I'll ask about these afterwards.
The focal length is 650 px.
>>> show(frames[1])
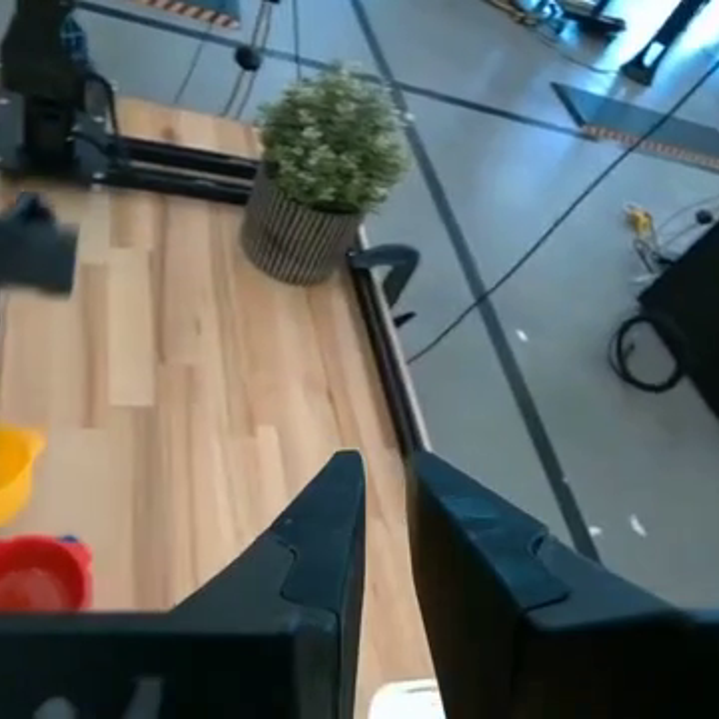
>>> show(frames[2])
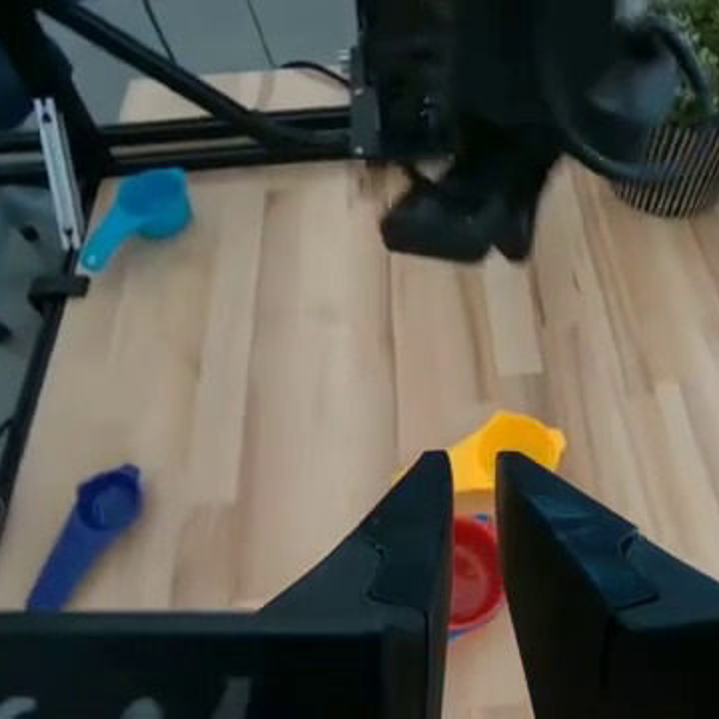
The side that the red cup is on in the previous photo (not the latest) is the left.
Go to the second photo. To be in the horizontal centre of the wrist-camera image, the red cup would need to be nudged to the left.
